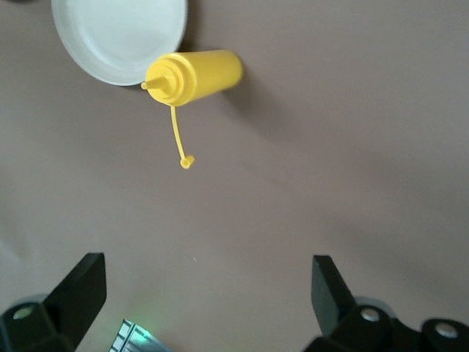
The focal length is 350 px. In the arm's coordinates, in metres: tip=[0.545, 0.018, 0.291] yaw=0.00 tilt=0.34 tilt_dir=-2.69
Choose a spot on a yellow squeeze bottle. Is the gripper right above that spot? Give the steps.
Yellow squeeze bottle: at (181, 77)
Spot straight below the gripper: (296, 124)
Gap right in the picture: about -0.083 m
Gap up in the picture: about 0.068 m
Picture right, in the arm's axes = (cos(yaw), sin(yaw)) = (cos(0.00), sin(0.00)) = (1.000, 0.000)
Picture up, in the arm's axes = (-sin(yaw), cos(yaw)) = (0.000, 1.000)
Move = gap right * picture right + gap up * picture up = -0.083 * (1.000, 0.000) + 0.068 * (0.000, 1.000) = (-0.083, 0.068) m
Goal = tip + move = (0.545, 0.018) + (-0.083, 0.068) = (0.462, 0.086) m
Length of the move = sqrt((-0.083)^2 + 0.068^2) = 0.107 m
Lined up (within 0.02 m)? 0.107 >= 0.02, so no
